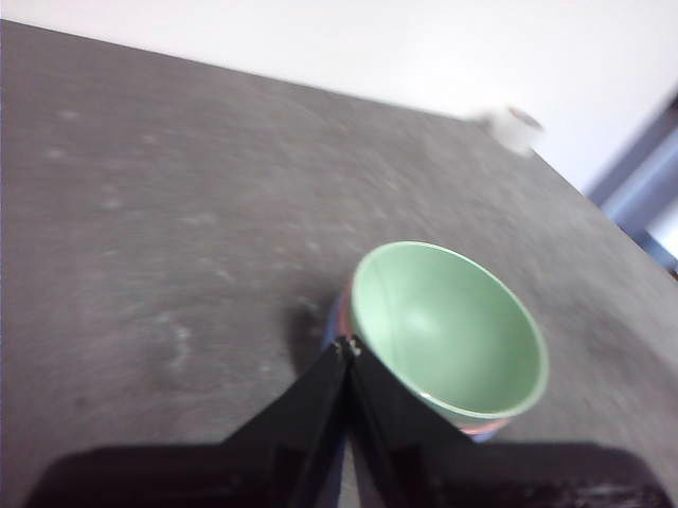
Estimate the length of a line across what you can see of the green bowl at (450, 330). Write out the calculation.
Physical size ≈ 14.8 cm
Opposite edges: (371, 252), (527, 408)
Size in pixels = √((527 − 371)² + (408 − 252)²) = 221 px
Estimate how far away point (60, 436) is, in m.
0.290
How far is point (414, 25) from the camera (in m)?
0.847
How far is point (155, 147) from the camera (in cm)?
53.9
